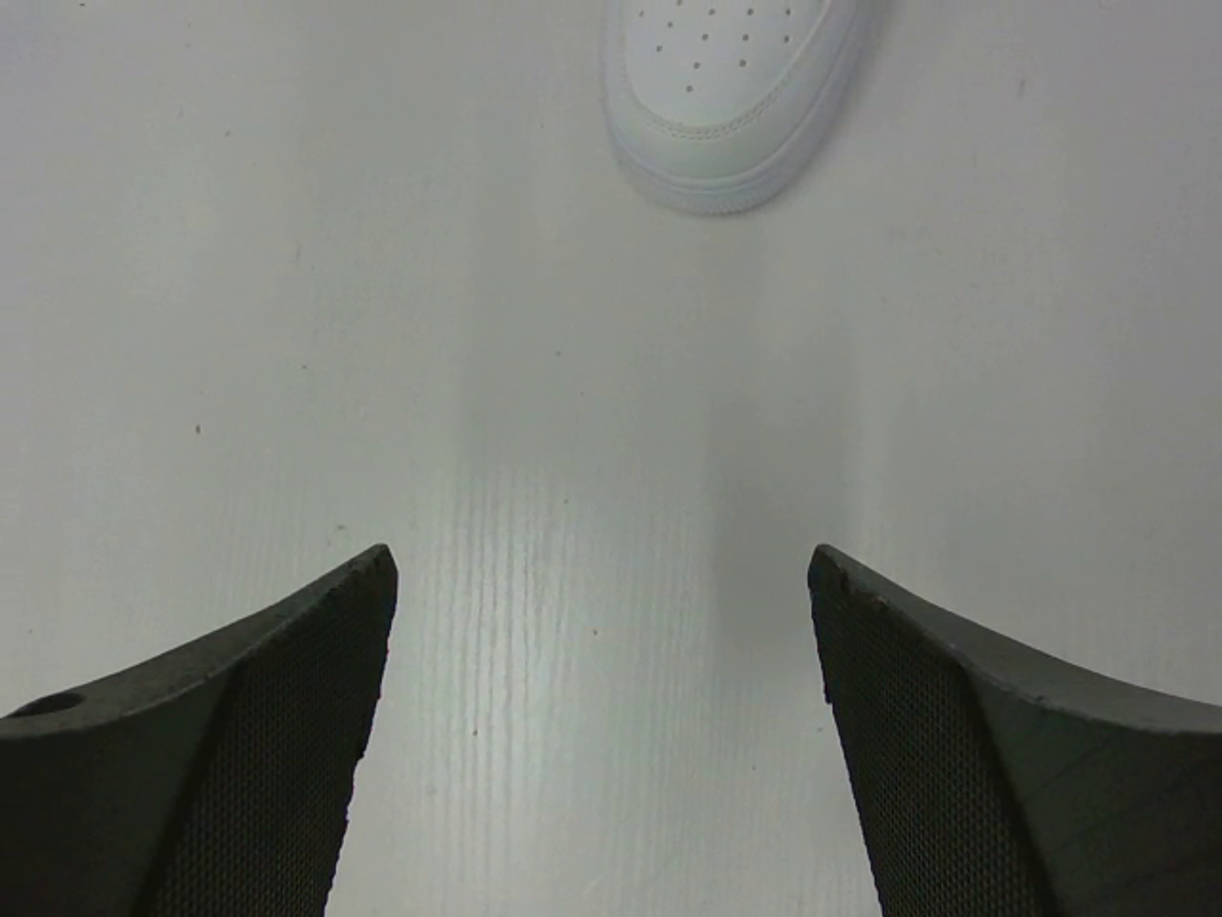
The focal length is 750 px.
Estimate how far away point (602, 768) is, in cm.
27.1
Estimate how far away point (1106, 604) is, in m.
0.245
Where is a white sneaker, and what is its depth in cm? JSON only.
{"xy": [722, 90], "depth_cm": 23.7}
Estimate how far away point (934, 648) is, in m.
0.091
